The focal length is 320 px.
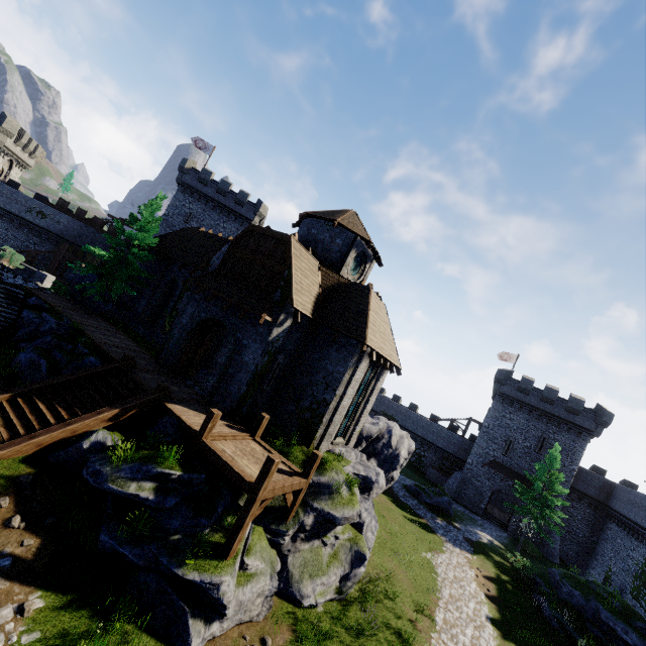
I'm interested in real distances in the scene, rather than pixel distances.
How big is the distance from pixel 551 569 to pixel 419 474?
18216 millimetres

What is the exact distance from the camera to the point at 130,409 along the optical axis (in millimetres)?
12109

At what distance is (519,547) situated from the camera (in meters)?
29.8

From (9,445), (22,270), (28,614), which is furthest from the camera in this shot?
(22,270)

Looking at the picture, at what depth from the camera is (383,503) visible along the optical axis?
2488 centimetres

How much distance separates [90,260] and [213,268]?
29.4 meters

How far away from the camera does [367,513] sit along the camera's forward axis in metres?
15.6

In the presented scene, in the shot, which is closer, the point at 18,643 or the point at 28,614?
the point at 18,643

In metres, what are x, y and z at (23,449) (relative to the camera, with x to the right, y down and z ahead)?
(-9.03, 3.82, 9.74)

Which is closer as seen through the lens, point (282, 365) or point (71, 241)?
point (282, 365)

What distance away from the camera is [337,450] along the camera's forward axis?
707 inches

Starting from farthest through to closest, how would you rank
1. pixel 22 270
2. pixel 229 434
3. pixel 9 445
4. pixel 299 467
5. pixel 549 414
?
pixel 549 414
pixel 22 270
pixel 299 467
pixel 229 434
pixel 9 445

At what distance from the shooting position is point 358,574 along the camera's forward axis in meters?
13.8

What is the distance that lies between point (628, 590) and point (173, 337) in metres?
39.8

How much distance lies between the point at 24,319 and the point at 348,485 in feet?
59.7

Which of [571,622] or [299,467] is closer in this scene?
[299,467]

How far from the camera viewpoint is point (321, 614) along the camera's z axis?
39.0 ft

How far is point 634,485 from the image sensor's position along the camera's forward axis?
124 ft

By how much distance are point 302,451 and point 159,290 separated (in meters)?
17.0

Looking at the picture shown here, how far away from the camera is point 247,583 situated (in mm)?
10117

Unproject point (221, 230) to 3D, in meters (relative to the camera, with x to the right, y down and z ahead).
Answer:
(-13.29, -12.10, 42.31)

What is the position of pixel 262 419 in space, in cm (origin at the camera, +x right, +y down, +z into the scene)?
(-261, 418, 1402)

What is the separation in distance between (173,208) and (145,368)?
31914mm
